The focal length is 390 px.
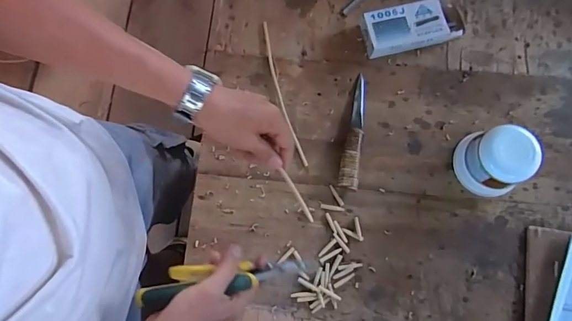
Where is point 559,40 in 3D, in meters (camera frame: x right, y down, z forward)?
(0.435, -0.191, 0.616)

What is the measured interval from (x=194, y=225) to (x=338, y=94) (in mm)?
293

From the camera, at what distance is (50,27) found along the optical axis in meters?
0.323

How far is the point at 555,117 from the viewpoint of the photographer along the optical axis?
58.4 cm

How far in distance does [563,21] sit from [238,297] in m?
0.656

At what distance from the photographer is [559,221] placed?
54.9cm

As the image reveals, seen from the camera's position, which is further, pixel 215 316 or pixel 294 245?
pixel 294 245

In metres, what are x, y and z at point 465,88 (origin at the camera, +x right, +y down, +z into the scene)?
(0.279, -0.112, 0.600)

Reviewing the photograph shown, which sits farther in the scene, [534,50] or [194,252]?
[534,50]

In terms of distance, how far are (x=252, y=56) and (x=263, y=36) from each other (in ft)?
0.130

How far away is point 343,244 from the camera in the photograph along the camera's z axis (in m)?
0.549

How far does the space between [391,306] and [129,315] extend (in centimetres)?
34.5

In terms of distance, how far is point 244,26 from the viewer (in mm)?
626

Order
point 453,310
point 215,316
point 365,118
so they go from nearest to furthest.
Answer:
point 215,316 → point 453,310 → point 365,118

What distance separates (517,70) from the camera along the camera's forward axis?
1.994 feet

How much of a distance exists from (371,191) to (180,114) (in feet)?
1.010

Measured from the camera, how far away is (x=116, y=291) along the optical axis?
0.431 metres

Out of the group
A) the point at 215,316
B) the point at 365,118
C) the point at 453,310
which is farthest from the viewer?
the point at 365,118

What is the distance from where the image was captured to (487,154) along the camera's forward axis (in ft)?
1.665

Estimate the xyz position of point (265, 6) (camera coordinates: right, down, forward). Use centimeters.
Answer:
(-3.4, -25.2, 63.1)

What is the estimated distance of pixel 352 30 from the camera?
62.9 centimetres

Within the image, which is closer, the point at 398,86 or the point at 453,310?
the point at 453,310

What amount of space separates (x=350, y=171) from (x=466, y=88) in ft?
0.762
